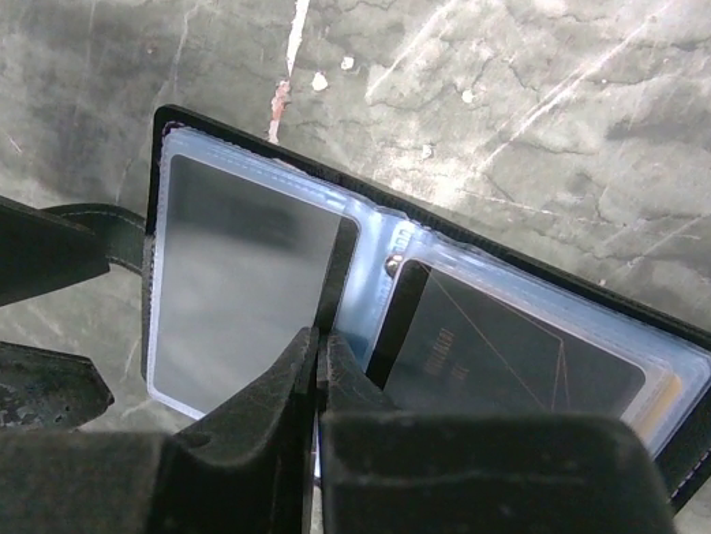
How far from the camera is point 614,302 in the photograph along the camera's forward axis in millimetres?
113

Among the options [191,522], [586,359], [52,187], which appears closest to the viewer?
[191,522]

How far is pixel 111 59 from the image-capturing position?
0.153 m

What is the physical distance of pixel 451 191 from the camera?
0.402 ft

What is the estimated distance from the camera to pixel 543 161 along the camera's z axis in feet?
0.365

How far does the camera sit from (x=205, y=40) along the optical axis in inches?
5.39

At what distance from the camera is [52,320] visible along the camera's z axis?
0.724 feet

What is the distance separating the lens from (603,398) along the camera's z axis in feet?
0.386

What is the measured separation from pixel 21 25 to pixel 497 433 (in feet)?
0.636

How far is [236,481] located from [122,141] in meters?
0.146

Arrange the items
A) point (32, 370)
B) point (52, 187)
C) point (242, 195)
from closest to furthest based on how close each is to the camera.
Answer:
point (32, 370), point (242, 195), point (52, 187)

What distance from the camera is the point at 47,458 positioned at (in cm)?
3.2

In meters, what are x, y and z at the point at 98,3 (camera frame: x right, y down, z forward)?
(-0.072, -0.074, 0.148)

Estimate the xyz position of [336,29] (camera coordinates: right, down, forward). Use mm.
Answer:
(-4, -53, 121)

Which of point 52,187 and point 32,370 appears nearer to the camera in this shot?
point 32,370

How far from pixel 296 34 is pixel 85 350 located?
160 millimetres

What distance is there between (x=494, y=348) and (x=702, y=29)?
7.2 cm

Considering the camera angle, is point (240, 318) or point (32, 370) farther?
point (240, 318)

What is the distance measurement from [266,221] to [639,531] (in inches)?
4.71

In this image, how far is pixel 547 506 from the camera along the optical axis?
0.100 ft

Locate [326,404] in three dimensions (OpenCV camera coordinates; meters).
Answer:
(-0.005, 0.024, 0.092)

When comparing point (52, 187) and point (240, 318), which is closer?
point (240, 318)

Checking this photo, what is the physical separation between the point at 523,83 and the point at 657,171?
3.0 centimetres
